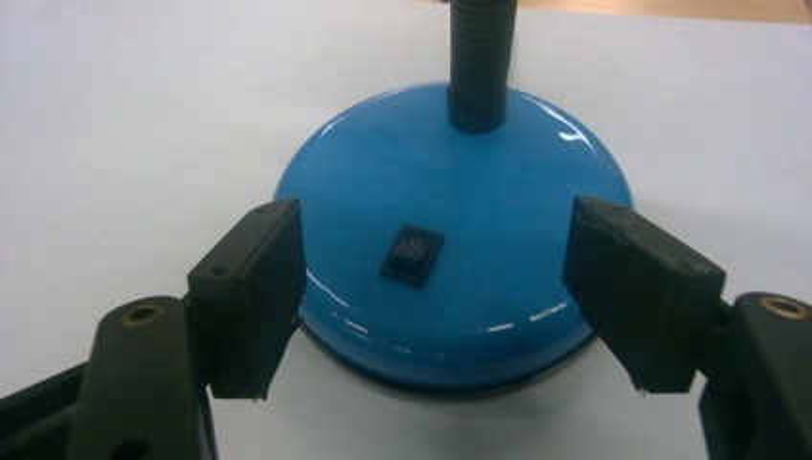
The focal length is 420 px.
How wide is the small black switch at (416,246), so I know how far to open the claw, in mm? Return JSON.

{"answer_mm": 15}

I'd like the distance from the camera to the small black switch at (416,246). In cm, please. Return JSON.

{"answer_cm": 14.0}

